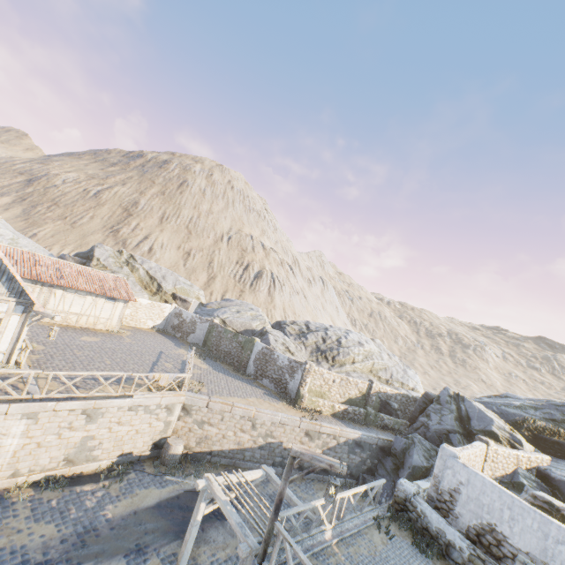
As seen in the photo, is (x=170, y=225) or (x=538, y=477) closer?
(x=538, y=477)

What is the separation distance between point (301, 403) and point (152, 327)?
18.6m

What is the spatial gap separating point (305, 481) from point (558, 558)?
1237cm

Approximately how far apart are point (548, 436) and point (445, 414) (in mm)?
7475

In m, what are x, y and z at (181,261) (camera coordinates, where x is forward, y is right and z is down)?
(57.22, -20.47, -4.20)

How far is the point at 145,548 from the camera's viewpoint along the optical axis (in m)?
10.2

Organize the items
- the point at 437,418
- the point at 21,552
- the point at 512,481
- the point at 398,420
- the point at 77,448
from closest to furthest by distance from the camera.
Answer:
the point at 21,552 → the point at 77,448 → the point at 512,481 → the point at 437,418 → the point at 398,420

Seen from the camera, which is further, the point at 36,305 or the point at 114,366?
the point at 114,366

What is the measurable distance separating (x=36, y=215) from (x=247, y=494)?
205 ft

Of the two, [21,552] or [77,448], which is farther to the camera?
[77,448]

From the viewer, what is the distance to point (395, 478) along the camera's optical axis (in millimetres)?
17781

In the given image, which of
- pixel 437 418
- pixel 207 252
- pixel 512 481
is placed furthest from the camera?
pixel 207 252

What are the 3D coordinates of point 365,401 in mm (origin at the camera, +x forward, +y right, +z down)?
(23094, 6748, 9707)

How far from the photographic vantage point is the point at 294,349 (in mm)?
28328

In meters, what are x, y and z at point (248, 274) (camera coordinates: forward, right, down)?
(61.75, -7.43, -1.83)

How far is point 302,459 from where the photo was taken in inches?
296

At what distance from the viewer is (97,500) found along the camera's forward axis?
11445mm

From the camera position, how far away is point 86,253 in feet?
116

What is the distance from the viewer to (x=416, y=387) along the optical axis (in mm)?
29297

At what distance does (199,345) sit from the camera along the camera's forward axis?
94.9ft

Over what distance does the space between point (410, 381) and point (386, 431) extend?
9992mm

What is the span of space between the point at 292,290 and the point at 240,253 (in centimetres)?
1537

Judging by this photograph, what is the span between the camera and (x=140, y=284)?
3344 centimetres
